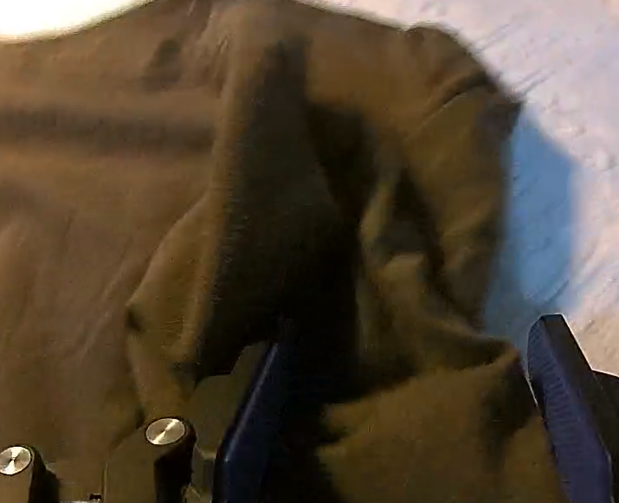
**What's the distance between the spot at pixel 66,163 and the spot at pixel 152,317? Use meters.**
0.080 m.

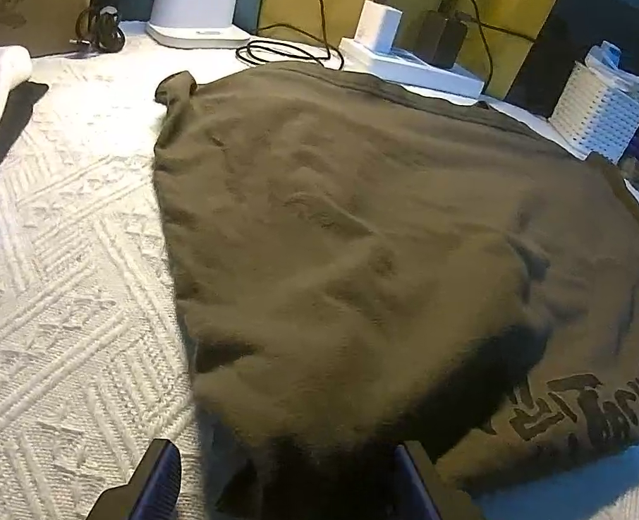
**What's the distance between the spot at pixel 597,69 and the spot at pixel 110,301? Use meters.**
0.624 m.

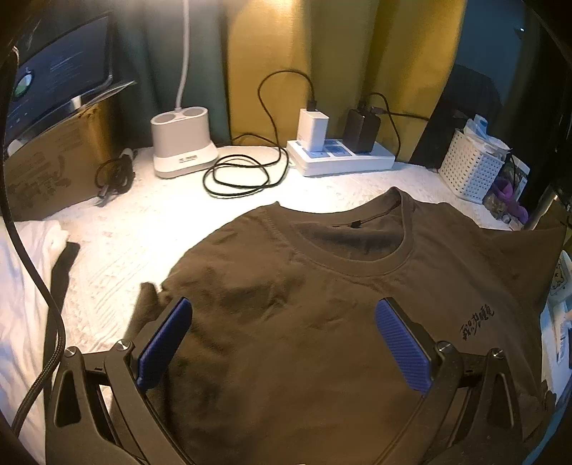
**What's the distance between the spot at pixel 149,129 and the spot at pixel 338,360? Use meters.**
0.419 m.

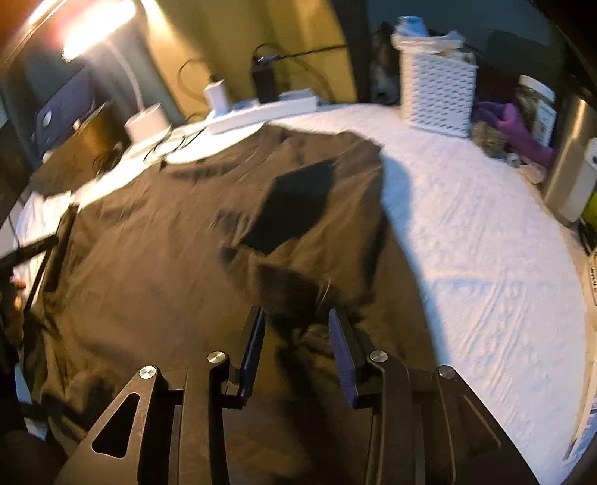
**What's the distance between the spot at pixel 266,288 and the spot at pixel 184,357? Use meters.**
0.074 m.

